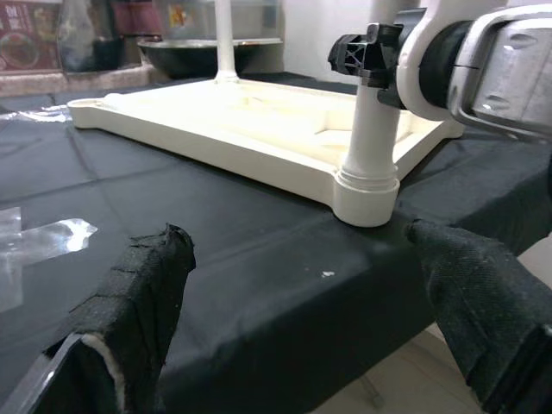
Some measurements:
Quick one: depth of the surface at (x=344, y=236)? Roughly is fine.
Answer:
11 inches
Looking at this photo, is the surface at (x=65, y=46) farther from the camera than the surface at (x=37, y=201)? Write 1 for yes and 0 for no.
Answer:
1
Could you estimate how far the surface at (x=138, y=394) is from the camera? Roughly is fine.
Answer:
3 inches
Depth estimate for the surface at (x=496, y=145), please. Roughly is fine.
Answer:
19 inches
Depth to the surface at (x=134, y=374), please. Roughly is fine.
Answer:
3 inches
